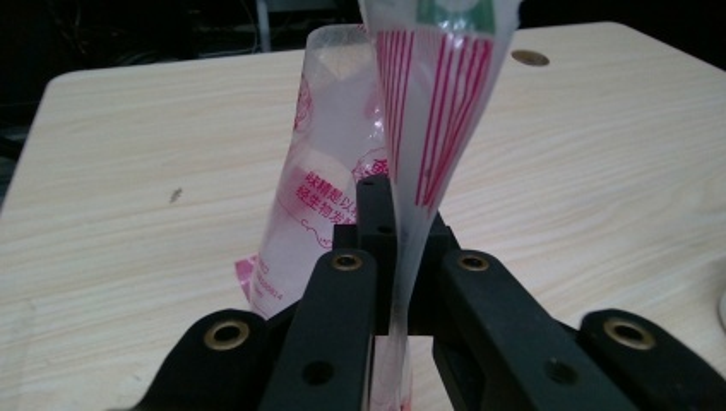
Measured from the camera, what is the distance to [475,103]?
0.07 meters

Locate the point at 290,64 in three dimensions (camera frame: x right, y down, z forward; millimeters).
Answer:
(-82, -162, 426)

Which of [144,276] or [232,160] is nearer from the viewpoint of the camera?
[144,276]

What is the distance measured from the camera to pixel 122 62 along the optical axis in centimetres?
155.0

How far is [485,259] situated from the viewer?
0.254ft

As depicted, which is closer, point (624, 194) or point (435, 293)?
point (435, 293)

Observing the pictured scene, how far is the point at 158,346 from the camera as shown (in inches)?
7.68

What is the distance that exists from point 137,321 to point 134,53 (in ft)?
5.91

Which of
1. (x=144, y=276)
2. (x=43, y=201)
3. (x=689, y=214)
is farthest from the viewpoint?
(x=689, y=214)

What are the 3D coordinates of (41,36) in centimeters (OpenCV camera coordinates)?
(-95.0, -50.0, 109.6)

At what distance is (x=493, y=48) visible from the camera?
6.6 centimetres

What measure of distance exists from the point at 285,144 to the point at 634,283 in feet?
0.92

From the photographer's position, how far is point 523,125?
37.5cm

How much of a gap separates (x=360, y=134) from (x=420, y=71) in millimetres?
59

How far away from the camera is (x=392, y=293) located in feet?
0.28

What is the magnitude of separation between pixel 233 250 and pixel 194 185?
0.07 m

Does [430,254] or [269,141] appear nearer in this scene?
[430,254]

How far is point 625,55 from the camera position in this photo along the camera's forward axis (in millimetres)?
535

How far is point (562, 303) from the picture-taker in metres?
0.23

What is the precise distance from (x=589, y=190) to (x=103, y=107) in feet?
1.45

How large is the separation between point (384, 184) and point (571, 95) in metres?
0.42

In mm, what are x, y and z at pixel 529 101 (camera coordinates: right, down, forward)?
(188, -115, 412)

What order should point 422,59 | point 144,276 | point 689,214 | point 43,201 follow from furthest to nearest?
point 689,214 → point 43,201 → point 144,276 → point 422,59
